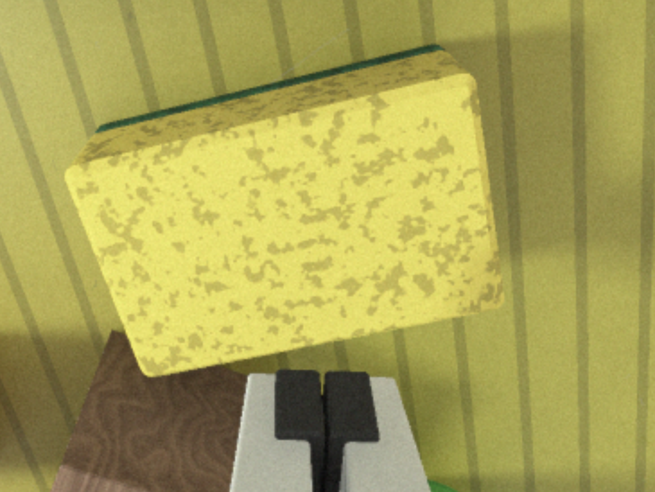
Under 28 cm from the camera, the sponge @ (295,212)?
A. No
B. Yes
B
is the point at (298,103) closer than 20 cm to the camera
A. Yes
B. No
A
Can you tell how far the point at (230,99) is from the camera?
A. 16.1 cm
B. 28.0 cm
A
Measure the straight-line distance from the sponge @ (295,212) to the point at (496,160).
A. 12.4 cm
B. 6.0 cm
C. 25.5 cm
B
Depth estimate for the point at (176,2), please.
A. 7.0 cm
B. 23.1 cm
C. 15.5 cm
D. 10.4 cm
C
